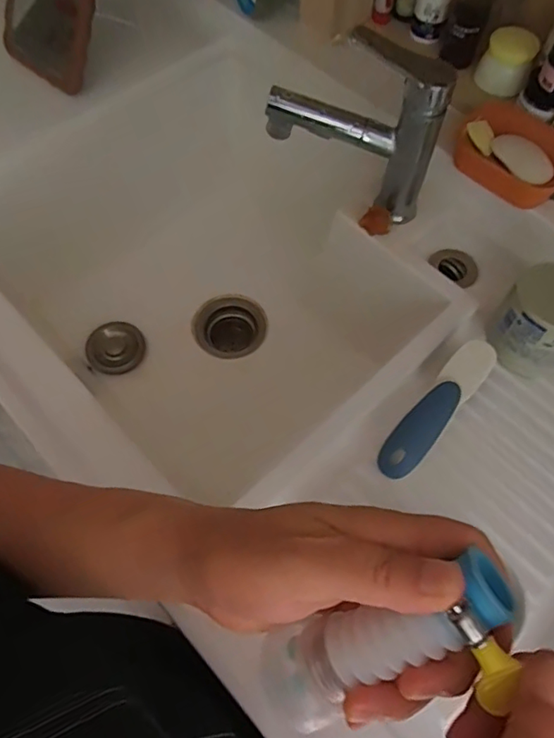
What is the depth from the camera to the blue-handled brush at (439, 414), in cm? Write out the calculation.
Edge pixels: (487, 343), (383, 475)
True size across the line of sight ~ 16.7 cm
Size in the image = sqrt((487 - 383)**2 + (475 - 343)**2) = 168 px
Focal length ~ 530 px
Depth = focal length * true size / size in the image = 530 * 16.7 / 168 = 52.7 cm
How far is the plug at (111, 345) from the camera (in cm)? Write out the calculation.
Edge pixels: (84, 348), (146, 348)
True size across the line of sight ~ 9.1 cm
Size in the image = 146 - 84 = 62 px
Depth = focal length * true size / size in the image = 530 * 9.1 / 62 = 77.8 cm
